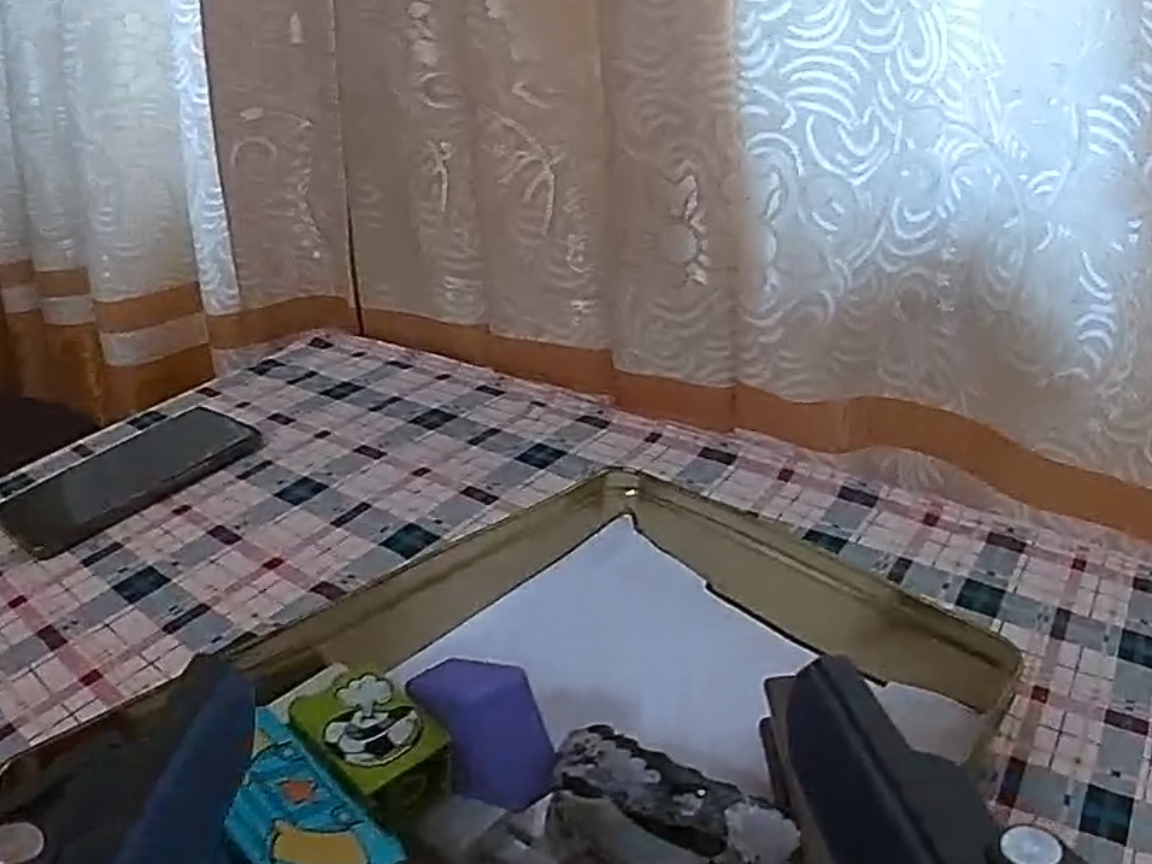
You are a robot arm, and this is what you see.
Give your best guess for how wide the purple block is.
0.026 meters
